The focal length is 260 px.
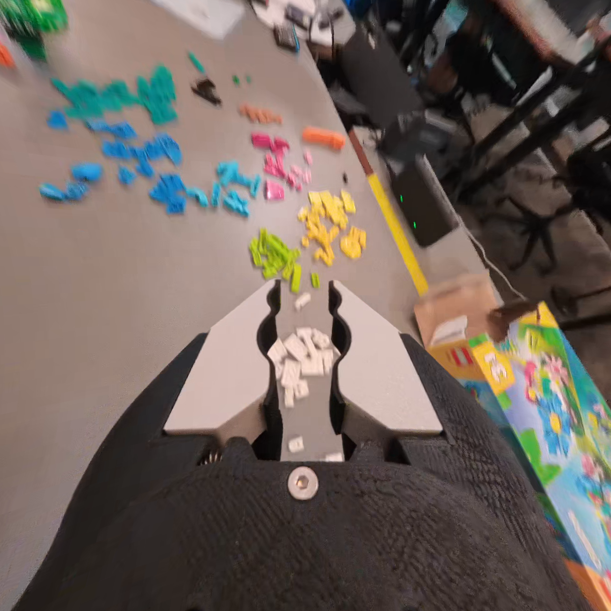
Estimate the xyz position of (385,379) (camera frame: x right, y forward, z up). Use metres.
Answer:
(0.024, 0.076, -0.022)

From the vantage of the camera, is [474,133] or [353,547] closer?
[353,547]

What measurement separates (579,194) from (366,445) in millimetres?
1641

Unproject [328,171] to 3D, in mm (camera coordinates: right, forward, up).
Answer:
(34, 386, 201)

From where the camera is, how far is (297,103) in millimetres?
417

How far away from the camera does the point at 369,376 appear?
7.7 cm

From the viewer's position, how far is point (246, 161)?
0.335 metres

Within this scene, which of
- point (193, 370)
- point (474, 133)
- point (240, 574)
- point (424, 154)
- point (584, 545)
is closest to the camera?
point (240, 574)

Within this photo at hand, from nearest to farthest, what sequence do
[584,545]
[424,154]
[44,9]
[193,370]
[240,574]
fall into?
[240,574] < [193,370] < [584,545] < [44,9] < [424,154]

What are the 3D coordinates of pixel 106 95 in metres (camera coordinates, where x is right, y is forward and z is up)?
(-0.224, 0.289, 0.237)

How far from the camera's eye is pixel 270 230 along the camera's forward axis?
0.310 m

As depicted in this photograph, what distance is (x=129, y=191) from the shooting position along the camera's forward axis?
26.2 cm

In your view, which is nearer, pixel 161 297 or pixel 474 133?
pixel 161 297

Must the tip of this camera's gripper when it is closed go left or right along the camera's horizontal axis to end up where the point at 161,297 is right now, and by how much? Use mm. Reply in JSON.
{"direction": "left", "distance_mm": 133}

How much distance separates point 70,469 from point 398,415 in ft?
0.761

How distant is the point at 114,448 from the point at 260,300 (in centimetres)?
6.9

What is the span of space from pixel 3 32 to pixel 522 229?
259.3 cm

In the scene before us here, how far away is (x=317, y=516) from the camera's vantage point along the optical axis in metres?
0.046

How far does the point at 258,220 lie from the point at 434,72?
8.752 ft

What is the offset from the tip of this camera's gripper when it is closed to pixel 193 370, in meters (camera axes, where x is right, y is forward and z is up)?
(-0.034, -0.073, -0.034)

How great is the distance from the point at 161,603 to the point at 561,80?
1786 millimetres

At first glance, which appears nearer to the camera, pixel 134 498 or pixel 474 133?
pixel 134 498

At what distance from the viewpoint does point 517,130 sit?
2611mm

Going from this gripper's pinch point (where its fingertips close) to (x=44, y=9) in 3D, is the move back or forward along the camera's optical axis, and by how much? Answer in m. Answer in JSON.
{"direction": "forward", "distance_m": 0.134}

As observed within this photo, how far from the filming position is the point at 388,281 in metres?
0.351

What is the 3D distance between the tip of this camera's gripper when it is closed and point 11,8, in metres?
0.384

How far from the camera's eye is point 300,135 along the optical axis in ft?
1.287
